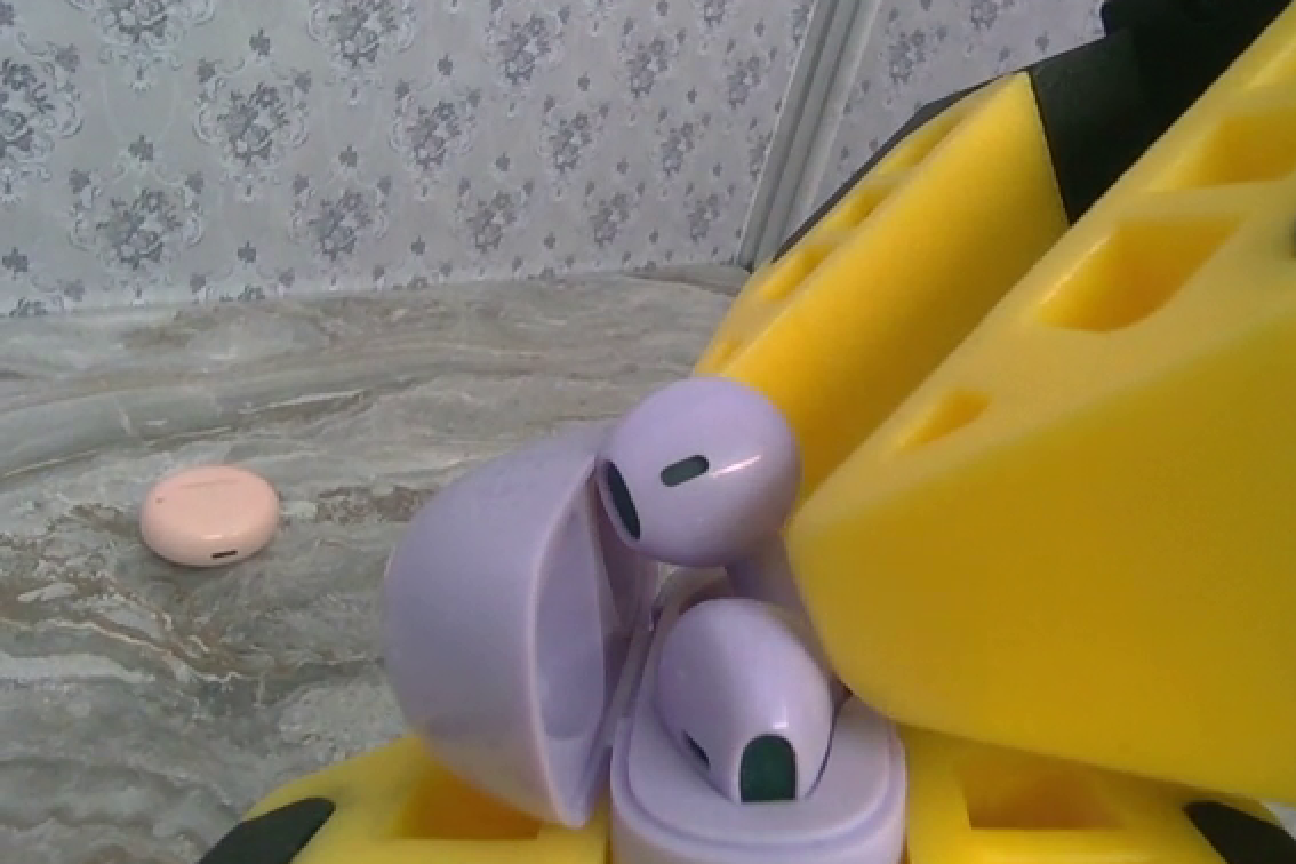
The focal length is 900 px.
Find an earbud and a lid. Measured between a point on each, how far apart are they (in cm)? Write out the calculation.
Earbud: pixel (744, 686), depth: about 6.3 cm
Lid: pixel (515, 590), depth: about 6.1 cm
Offset in the image plane: about 1.7 cm
Depth offset = 6.3 - 6.1 = 0.2 cm
Distance = sqrt(offset in the image plane^2 + depth offset^2) = sqrt(1.7^2 + 0.2^2) = 1.7 cm
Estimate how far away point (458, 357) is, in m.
0.552
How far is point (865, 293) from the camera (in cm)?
9.3
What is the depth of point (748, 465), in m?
0.072
